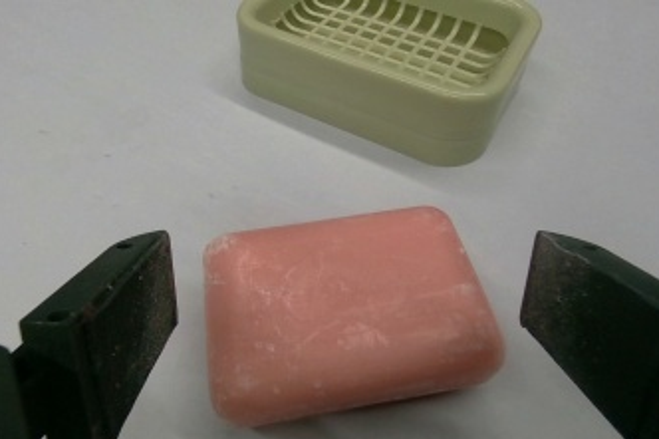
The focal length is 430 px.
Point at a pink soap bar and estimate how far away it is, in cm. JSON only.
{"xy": [350, 318], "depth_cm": 11.1}
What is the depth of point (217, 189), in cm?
17.4
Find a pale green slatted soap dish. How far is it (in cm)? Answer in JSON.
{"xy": [425, 84], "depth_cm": 15.9}
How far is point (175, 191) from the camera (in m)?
0.174
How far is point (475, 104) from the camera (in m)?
0.158
